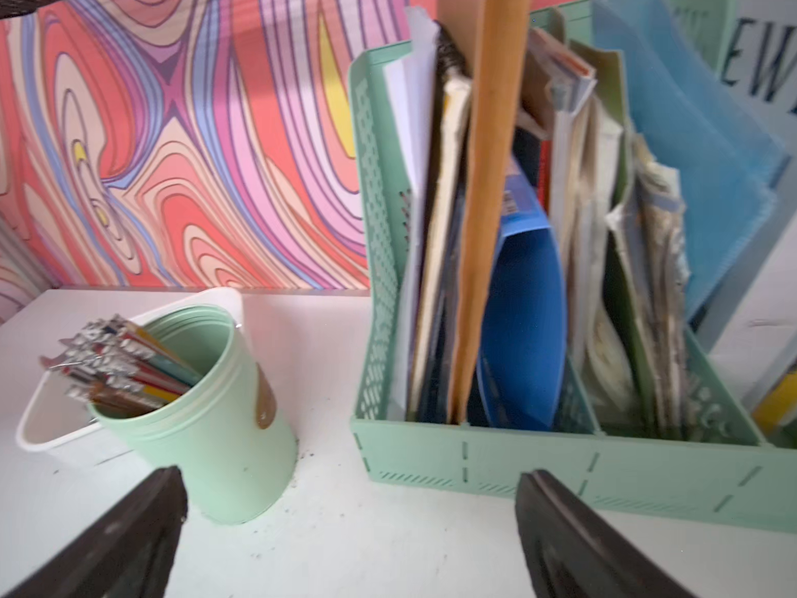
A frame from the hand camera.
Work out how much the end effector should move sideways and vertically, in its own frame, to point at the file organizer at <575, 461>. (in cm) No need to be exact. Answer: right by 14 cm; down by 11 cm
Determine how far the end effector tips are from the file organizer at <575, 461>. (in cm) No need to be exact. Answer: approx. 20 cm
